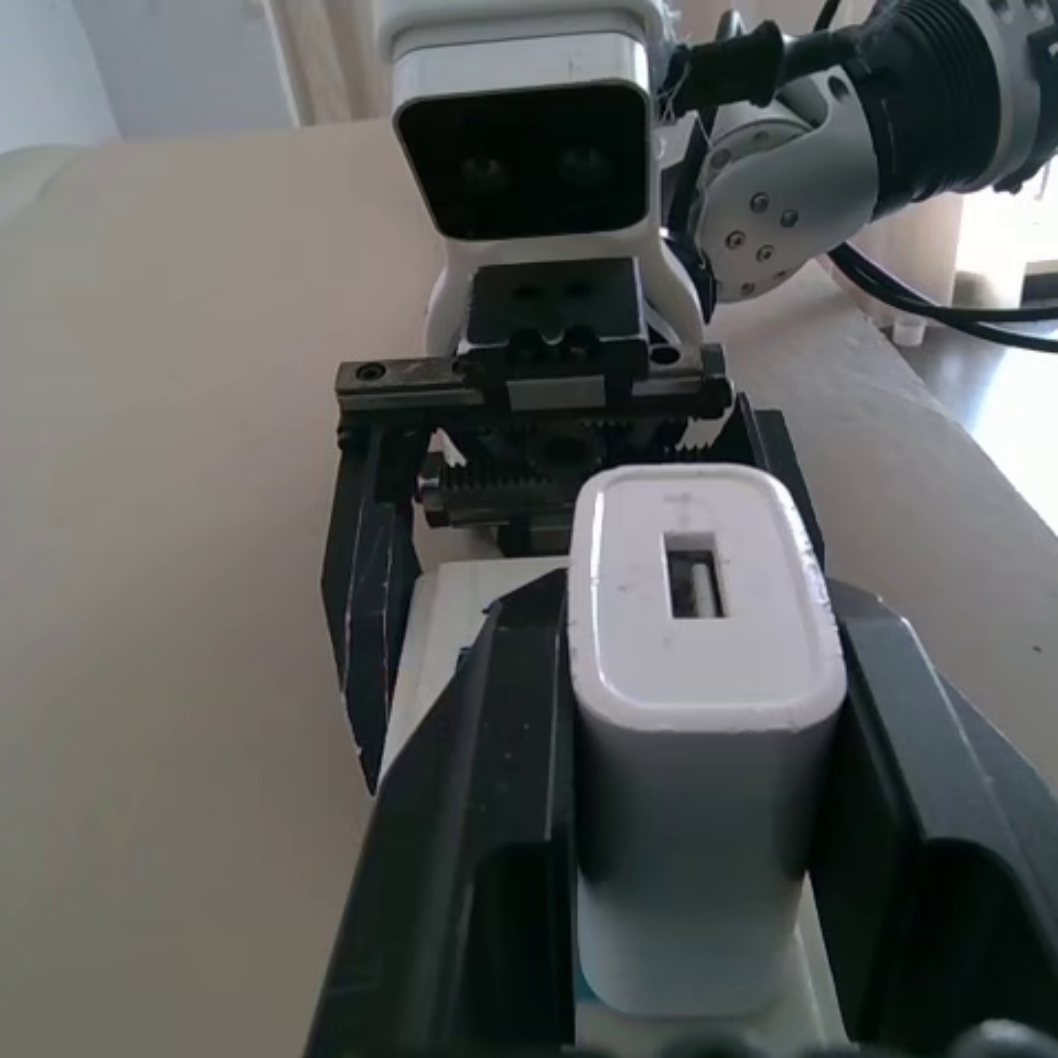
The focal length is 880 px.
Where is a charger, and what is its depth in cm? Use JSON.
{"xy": [699, 664], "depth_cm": 7.1}
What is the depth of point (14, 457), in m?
0.264
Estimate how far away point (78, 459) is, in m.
0.260
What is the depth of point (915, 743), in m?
0.066
